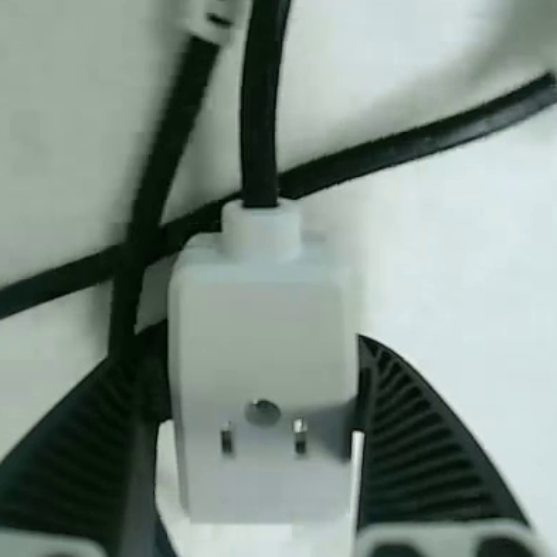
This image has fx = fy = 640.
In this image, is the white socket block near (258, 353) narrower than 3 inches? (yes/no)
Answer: yes
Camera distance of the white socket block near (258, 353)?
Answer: 9.9 centimeters
